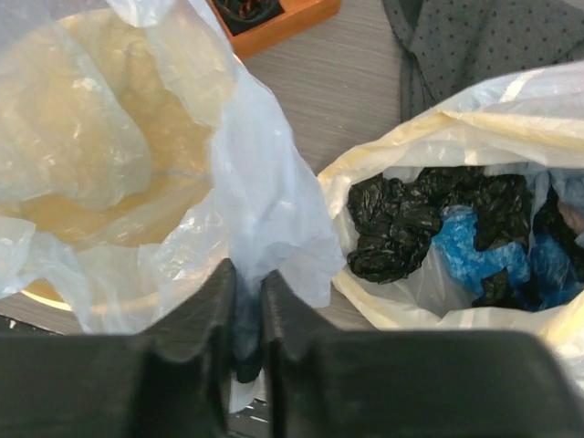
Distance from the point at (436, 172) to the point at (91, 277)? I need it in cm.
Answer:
roughly 39.5 centimeters
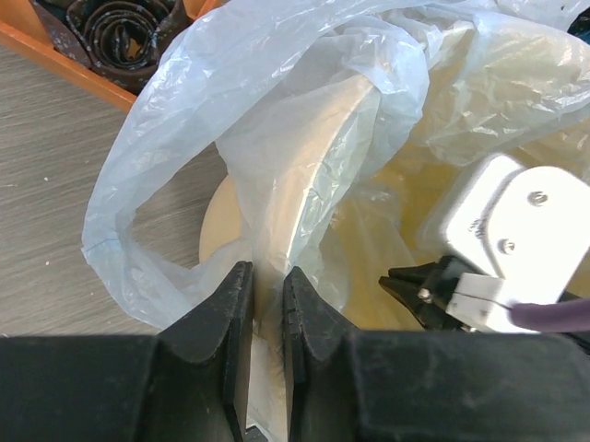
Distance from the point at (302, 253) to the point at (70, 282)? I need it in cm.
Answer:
roughly 28.4 centimeters
